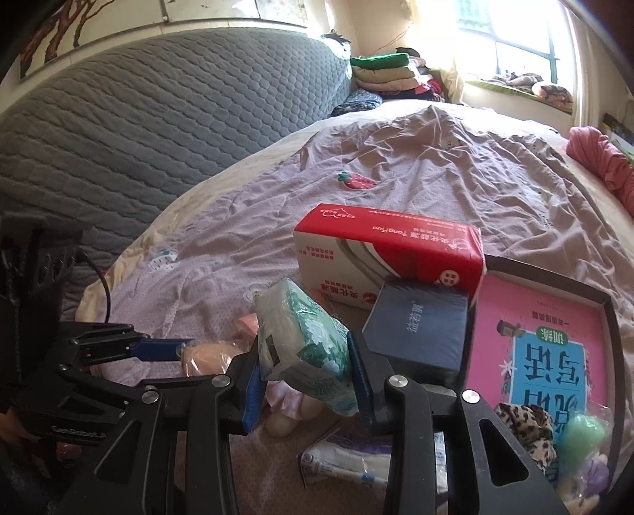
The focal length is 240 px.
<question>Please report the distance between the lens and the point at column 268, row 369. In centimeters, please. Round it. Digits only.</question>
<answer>9</answer>
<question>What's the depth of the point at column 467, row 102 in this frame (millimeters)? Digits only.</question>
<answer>1740</answer>
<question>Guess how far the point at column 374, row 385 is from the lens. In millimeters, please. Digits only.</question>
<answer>75</answer>
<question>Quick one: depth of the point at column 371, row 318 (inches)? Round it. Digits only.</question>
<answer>7</answer>
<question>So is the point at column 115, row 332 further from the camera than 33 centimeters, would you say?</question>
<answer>No</answer>
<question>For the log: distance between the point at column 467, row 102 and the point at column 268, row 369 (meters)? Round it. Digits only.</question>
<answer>2.98</answer>
